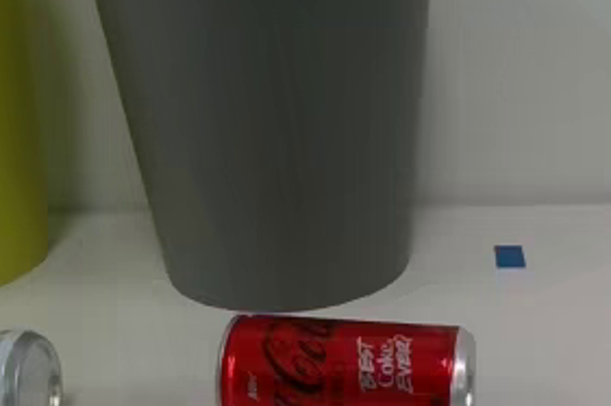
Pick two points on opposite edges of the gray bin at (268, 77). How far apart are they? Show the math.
Actual size ≈ 16.4 cm
Opposite edges: (120, 92), (418, 92)
Size in pixels = 418 − 120 = 298 px
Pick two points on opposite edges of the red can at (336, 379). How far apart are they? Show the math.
Actual size ≈ 10.6 cm
Opposite edges: (218, 372), (472, 389)
Size in pixels = √((472 − 218)² + (389 − 372)²) = 255 px
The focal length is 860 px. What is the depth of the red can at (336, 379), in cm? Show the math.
Depth = focal length × actual size / size in pixels = 860 × 10.6 / 255 = 35.7 cm
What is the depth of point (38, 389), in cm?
36.9
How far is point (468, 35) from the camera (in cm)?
60.0
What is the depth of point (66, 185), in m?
0.64
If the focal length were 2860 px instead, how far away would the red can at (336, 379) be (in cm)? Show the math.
Depth = focal length × actual size / size in pixels = 2860 × 10.6 / 255 = 118.9 cm
